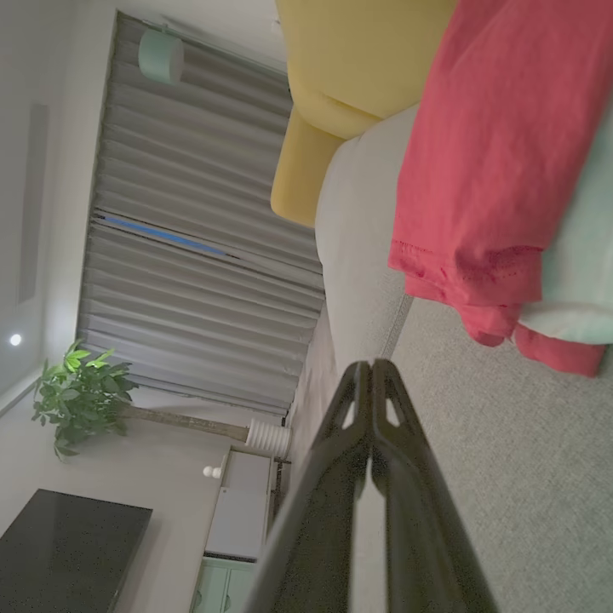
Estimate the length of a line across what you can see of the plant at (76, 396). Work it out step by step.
Real span ≈ 73.4 cm
Edge pixels: (34, 414), (127, 376)
Apparent span = √((127 − 34)² + (414 − 376)²) = 100 px
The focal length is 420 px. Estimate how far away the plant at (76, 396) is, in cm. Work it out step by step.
Depth = focal length × real span ÷ apparent span = 420 × 73.4 ÷ 100 = 308.3 cm
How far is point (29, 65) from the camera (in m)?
2.576
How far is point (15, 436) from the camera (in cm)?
300.0
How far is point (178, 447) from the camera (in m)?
3.449
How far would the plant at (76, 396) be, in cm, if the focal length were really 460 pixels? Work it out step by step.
Depth = focal length × real span ÷ apparent span = 460 × 73.4 ÷ 100 = 337.6 cm
